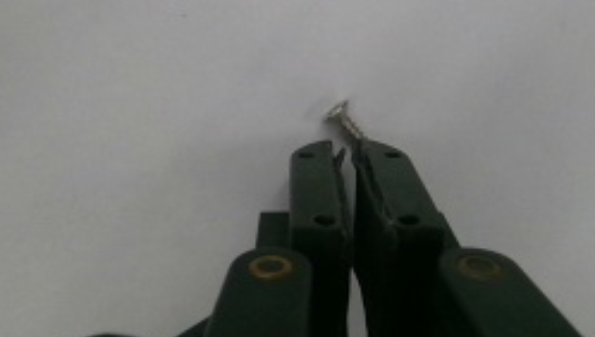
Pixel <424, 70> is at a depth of 11.3 centimetres.
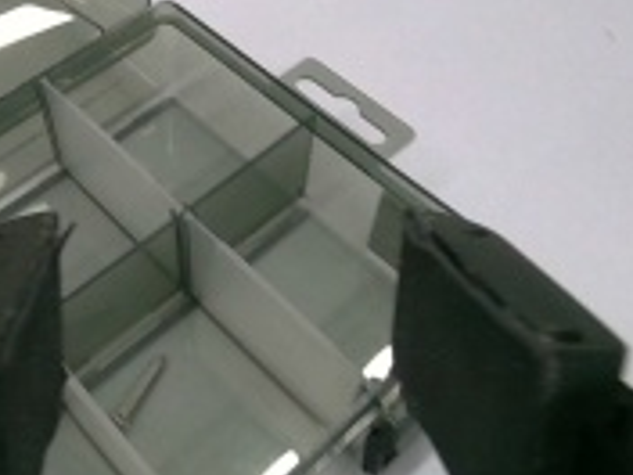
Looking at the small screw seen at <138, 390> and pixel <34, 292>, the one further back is the small screw seen at <138, 390>.
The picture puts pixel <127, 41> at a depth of 23.6 centimetres.
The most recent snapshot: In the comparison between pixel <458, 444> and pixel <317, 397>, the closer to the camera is pixel <458, 444>.
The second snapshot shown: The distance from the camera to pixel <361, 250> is 23.8 centimetres.
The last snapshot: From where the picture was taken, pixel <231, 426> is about 20.7 centimetres away.
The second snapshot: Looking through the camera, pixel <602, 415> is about 7.8 centimetres away.
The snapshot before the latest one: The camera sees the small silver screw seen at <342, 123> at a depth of 11.2 centimetres.
